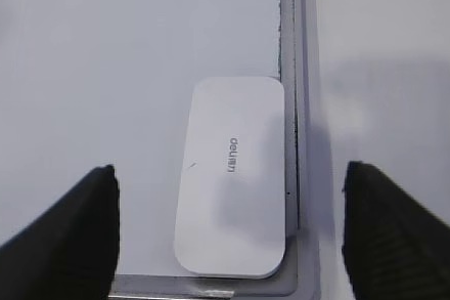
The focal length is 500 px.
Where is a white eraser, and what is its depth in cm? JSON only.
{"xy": [231, 176], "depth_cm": 29.9}
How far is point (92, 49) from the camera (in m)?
0.413
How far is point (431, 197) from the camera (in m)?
0.328
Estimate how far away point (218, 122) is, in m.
0.323
